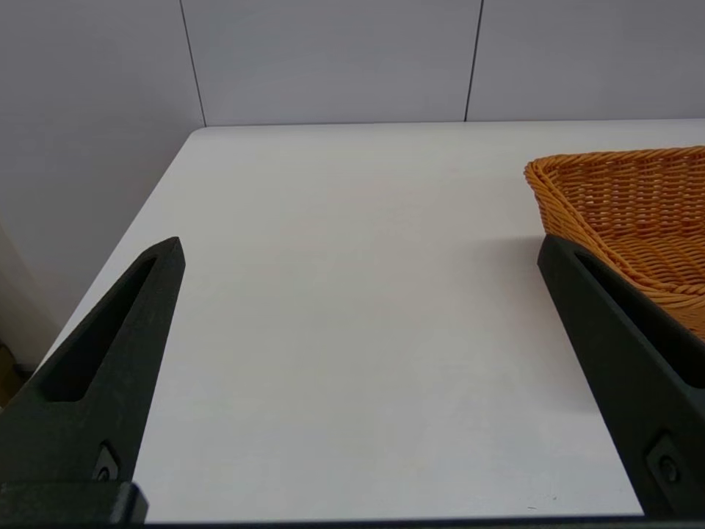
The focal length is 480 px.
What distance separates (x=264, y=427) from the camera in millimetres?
322

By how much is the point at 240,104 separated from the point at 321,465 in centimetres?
55.9

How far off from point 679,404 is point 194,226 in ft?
1.61

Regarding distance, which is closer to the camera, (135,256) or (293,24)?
(135,256)

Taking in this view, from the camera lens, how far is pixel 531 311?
1.358 ft

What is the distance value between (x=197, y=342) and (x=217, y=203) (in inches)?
8.43

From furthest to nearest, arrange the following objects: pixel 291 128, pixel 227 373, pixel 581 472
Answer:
pixel 291 128 > pixel 227 373 > pixel 581 472

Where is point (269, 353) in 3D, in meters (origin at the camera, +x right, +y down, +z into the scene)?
(-0.067, 0.071, 0.373)

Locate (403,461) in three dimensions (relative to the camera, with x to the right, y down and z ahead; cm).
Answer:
(3.2, 12.7, 30.5)

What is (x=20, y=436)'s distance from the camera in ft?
0.21

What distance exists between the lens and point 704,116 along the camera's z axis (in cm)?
73.6

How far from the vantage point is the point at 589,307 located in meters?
0.10

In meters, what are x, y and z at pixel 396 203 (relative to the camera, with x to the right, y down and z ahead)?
(0.050, -0.070, 0.547)

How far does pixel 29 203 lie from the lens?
0.79 metres

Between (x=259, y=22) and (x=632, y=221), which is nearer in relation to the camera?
(x=632, y=221)

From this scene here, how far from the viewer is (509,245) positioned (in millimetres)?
488

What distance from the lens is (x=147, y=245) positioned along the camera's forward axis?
48.2 cm

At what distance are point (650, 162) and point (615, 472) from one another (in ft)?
0.94

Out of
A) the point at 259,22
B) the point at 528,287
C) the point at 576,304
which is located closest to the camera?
the point at 576,304

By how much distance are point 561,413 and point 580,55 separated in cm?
54.8

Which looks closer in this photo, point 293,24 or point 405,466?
point 405,466

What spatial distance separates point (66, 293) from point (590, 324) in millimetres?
1041

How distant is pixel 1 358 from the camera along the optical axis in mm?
1022
